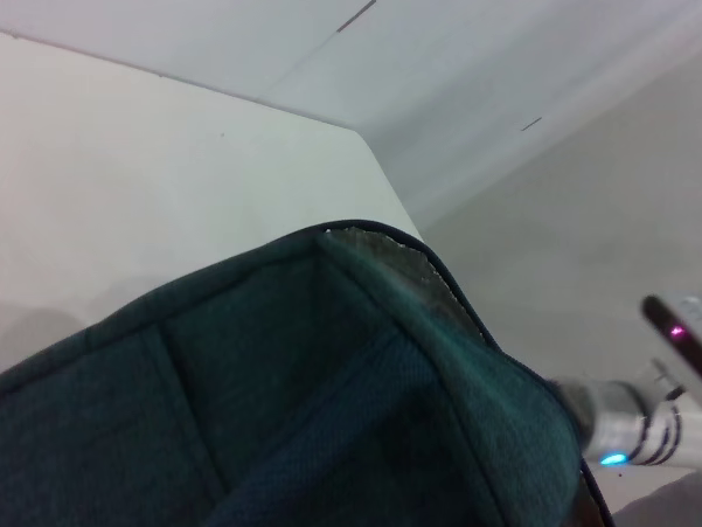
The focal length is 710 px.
Of the spot at pixel column 102, row 102 and the spot at pixel column 310, row 87, the more distant from the viewpoint is the spot at pixel column 310, row 87.
In the depth comparison of the spot at pixel column 20, row 177 and the spot at pixel column 675, row 199, the closer one is the spot at pixel column 20, row 177.
The spot at pixel column 351, row 192 appears at a camera distance of 75.1 centimetres.
The camera sees the spot at pixel column 245, row 28 at a depth of 54.1 centimetres.
The distance from the camera to the spot at pixel column 67, row 262 is 37.6 centimetres.
